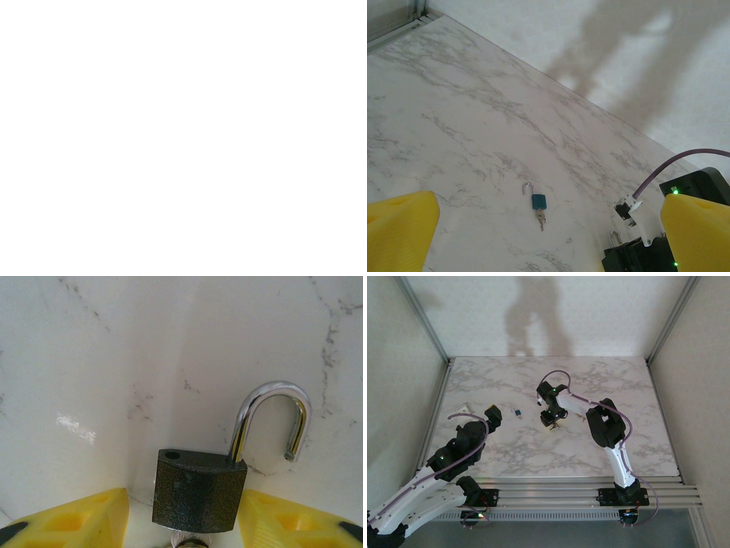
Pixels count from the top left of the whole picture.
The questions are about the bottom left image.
<question>At what distance from the camera does the key at column 190, row 539 appear? Answer in centimetres.</question>
<answer>9.5 centimetres</answer>
<question>So which is further, pixel column 135, row 505 or pixel column 284, row 321?</question>
<answer>Pixel column 135, row 505</answer>
<question>Tell me the distance between the key at column 190, row 539 and the small black padlock at column 198, row 491. Answer in centimetres.</question>
<answer>3.1 centimetres</answer>
<question>Would you say the small black padlock at column 198, row 491 sits under 5 centimetres away from the camera?</question>
<answer>No</answer>
<question>Estimate, in the real 3D scene, the distance from pixel column 33, row 527 to pixel column 135, row 505. Answer in centimetres.</question>
<answer>4.1 centimetres</answer>
<question>I'd like the distance from the camera to pixel column 307, row 285. Answer in centimetres.</question>
<answer>6.7 centimetres</answer>
<question>which of pixel column 33, row 527 and pixel column 238, row 509 does the camera see from farther away</question>
<answer>Pixel column 238, row 509</answer>
<question>Estimate the distance between the camera and pixel column 289, row 345. Answer in centimetres.</question>
<answer>7.3 centimetres</answer>
